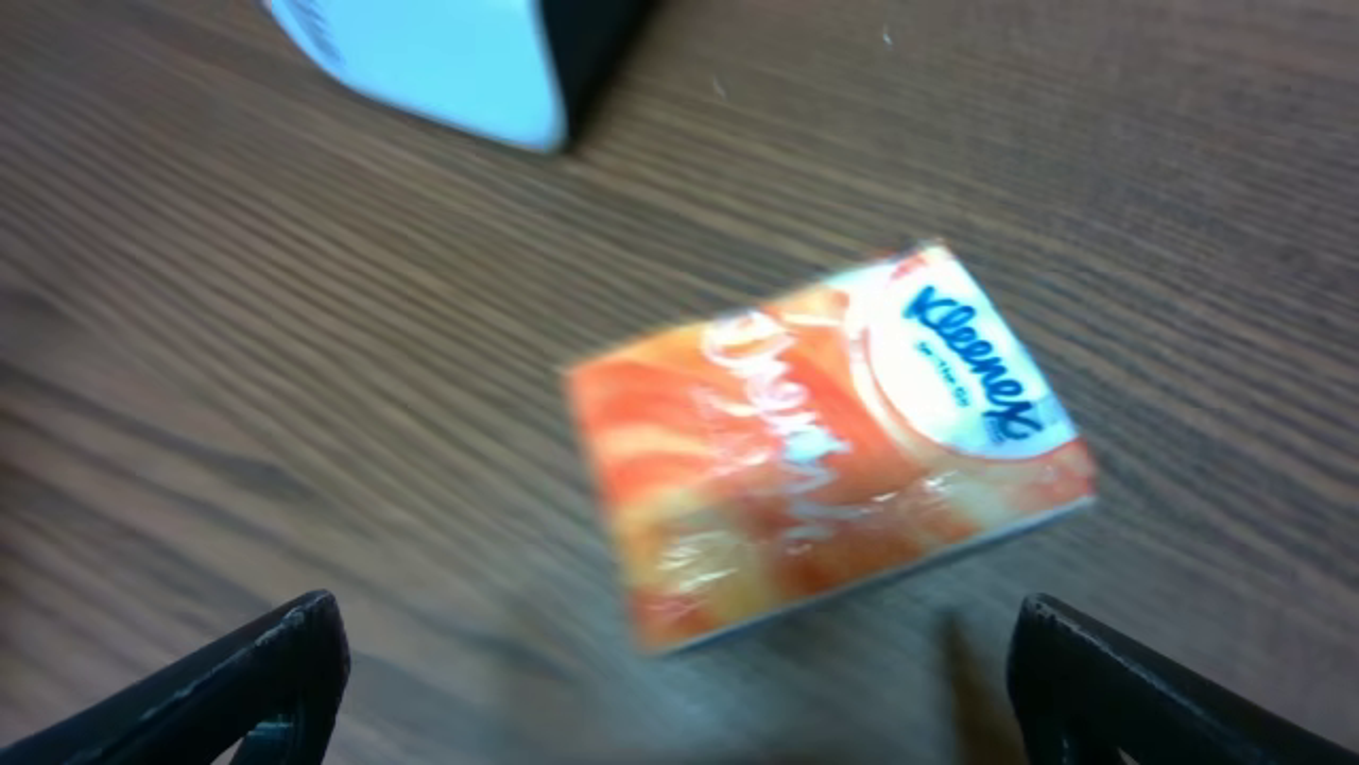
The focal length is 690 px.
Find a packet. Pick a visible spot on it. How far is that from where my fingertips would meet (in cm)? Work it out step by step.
Where the fingertips would meet: at (672, 632), depth ≈ 9.5 cm
Packet: at (829, 434), depth ≈ 10.8 cm
Ahead = object depth − fingertip depth = 10.8 − 9.5 = 1.3 cm
Right of the fingertips ≈ 2.4 cm
Down from the fingertips ≈ -2.6 cm
Straight-line distance = √(ahead² + right² + down²) = √(1.3² + 2.4² + (-2.6)²) = 3.8 cm
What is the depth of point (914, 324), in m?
0.111
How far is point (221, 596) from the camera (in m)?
0.150
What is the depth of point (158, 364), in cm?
17.5
